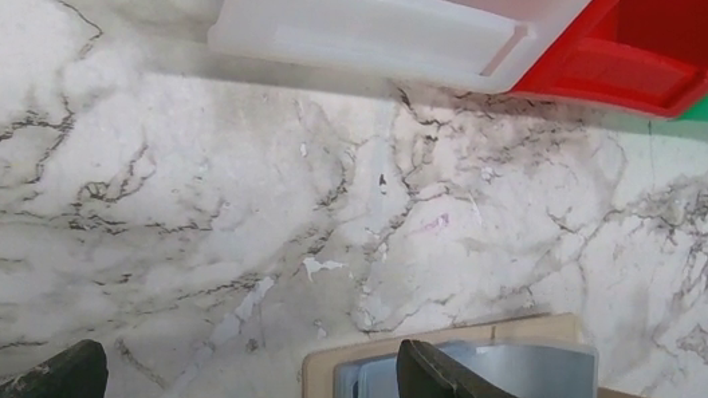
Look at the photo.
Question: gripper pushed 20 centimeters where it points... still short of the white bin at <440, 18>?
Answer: no

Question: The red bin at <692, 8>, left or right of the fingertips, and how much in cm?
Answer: right: 19.7 centimeters

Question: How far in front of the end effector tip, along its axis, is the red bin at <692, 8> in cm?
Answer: 18.2 centimeters

